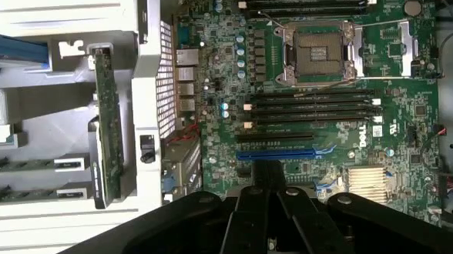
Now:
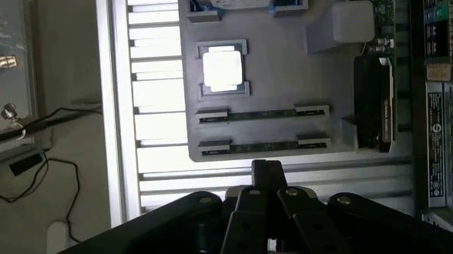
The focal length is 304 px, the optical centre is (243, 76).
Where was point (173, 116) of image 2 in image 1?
out of view
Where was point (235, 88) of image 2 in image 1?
[4, 140]
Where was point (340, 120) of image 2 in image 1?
hidden
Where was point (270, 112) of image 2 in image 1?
[43, 161]
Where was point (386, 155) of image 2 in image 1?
hidden
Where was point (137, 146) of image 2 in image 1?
out of view
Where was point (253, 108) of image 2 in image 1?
[28, 157]
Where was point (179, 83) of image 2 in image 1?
out of view
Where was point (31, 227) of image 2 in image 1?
out of view
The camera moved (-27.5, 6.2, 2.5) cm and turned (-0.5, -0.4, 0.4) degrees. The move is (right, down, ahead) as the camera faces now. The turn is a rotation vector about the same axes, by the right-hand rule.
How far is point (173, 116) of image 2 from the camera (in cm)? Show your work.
Match in image 1: out of view, so can't triangulate
Estimated depth ~ 35.8 cm
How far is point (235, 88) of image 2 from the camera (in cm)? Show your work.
Match in image 1: (4, 140)
Lens distortion: small
With the camera's turn undone = (4, 140) rotated by (0.5, 0.4, -0.4) degrees = (8, 139)
Disparity in x = 8 - 235 = -227 px
Pixels from centre = 8 - 243 = -235 px
Depth = (focal length * move right - pixels from centre * move ahead) / disparity = (304 * (-27.5) - (-235) * 2.5) / (-227) = (-8360 - (-587.5)) / (-227) = -7772.5 / (-227) = 34.2 cm
